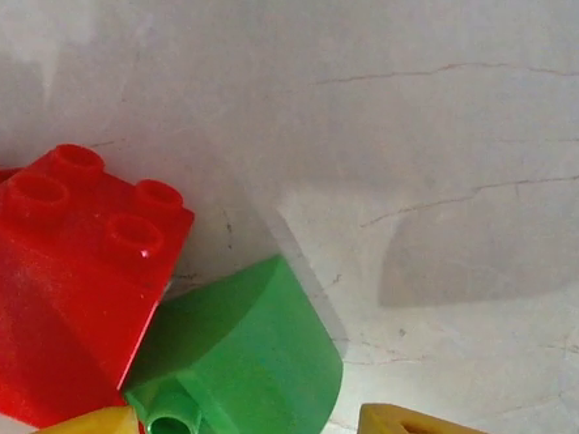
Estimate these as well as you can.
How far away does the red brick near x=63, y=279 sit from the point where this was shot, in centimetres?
7.3

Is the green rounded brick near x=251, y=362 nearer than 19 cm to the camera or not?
Yes.

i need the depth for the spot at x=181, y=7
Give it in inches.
3.5

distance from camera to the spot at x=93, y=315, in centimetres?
7.7

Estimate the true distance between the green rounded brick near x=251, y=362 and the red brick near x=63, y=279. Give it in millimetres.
36

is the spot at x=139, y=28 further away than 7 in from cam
No.

